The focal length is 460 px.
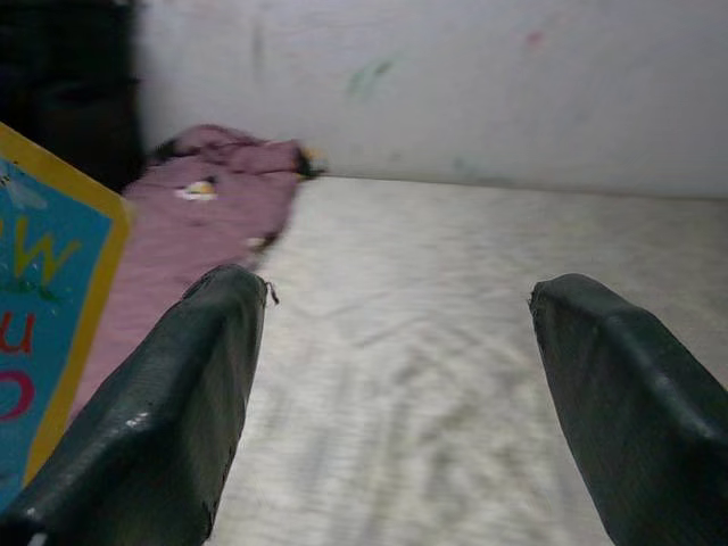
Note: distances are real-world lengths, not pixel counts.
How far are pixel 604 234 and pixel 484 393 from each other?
2.062 ft

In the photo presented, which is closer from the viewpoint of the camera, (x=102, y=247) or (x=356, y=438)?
(x=102, y=247)

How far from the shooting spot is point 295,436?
554mm

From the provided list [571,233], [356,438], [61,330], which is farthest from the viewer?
[571,233]

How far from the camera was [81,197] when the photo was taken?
0.258m

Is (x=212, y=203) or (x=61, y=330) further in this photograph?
(x=212, y=203)

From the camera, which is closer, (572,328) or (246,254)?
(572,328)

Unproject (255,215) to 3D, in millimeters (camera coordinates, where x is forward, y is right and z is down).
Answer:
(1032, -243, -119)

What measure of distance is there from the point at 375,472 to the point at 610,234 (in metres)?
0.825

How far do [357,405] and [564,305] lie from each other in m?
0.541

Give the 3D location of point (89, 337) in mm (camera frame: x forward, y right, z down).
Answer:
(261, -156, 38)

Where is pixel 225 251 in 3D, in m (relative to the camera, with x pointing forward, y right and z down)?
(0.903, -0.271, -0.034)

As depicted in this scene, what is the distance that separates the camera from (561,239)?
102.1 cm

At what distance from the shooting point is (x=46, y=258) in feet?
0.777

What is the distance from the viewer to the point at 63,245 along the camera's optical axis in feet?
0.806

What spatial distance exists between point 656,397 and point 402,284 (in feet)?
2.604

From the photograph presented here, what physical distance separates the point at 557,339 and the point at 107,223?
0.876 ft

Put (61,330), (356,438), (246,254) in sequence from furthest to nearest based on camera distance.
(246,254) → (356,438) → (61,330)

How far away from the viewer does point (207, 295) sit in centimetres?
7.8

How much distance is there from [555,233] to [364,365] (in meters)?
0.623

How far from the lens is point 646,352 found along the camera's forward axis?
0.218 feet

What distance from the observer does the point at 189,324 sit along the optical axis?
0.227 ft

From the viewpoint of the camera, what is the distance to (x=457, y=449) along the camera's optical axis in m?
0.540
